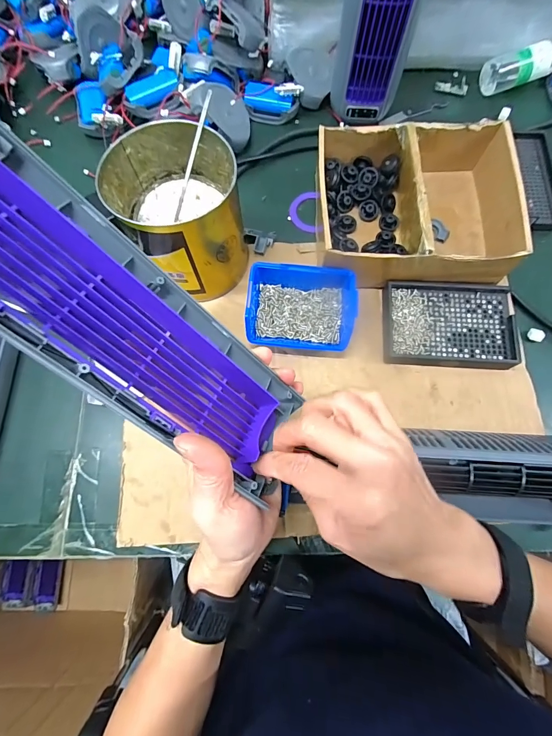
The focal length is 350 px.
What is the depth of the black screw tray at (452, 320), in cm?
38.1
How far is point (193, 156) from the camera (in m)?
0.327
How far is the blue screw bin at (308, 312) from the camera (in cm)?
37.3
